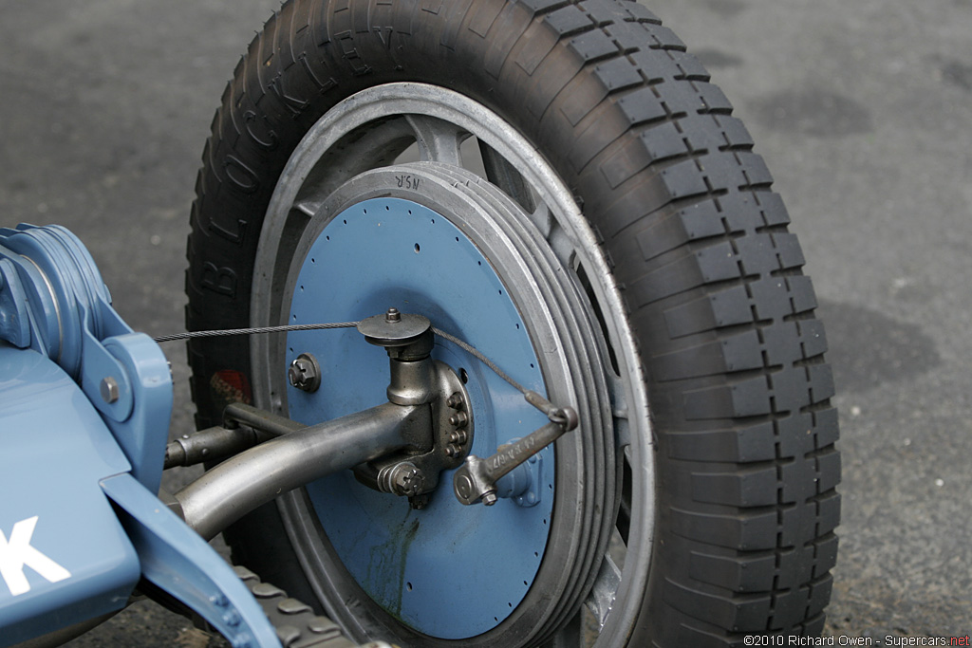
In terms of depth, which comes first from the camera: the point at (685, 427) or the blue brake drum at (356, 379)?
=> That's the point at (685, 427).
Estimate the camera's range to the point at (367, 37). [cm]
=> Roughly 128.8 cm from the viewpoint.
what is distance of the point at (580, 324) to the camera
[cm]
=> That's 118.3 cm.
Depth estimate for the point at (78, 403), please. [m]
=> Approximately 1.145 m.
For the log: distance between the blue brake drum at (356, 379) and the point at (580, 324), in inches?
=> Estimated: 10.7 in.
